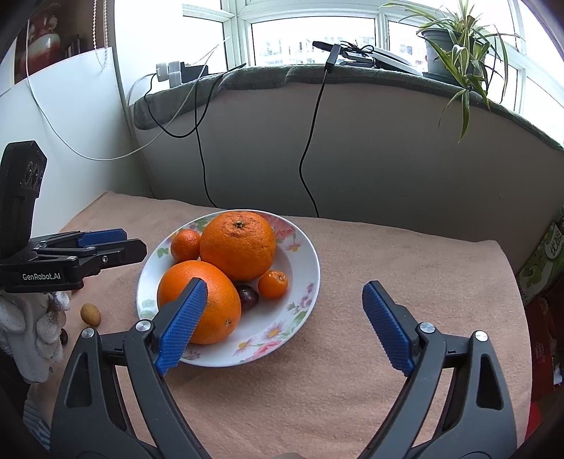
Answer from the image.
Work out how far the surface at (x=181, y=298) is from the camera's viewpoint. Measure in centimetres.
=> ~9 centimetres
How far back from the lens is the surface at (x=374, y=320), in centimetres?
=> ~9 centimetres
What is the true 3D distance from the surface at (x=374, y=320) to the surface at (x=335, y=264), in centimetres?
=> ~13 centimetres
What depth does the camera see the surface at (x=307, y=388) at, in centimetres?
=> ~13 centimetres
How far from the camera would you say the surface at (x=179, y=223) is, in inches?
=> ~12 inches
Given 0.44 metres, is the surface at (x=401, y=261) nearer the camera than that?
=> Yes
